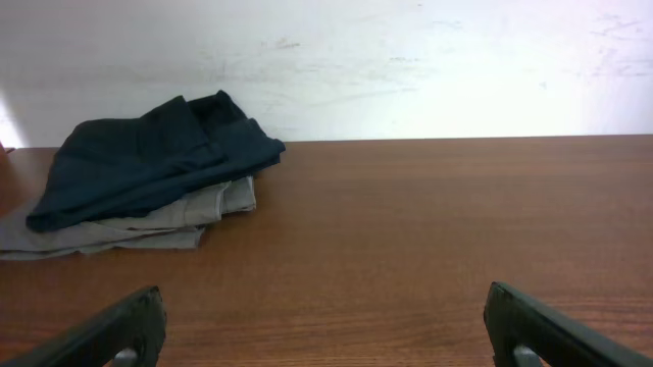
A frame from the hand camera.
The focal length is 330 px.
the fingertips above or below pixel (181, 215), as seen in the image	below
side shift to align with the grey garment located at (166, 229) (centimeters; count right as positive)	-17.1
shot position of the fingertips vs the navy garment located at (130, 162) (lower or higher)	lower
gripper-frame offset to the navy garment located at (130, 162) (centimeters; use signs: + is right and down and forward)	(-26.2, 9.4, 33.2)
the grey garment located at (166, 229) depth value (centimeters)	35.2
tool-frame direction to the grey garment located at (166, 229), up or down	down
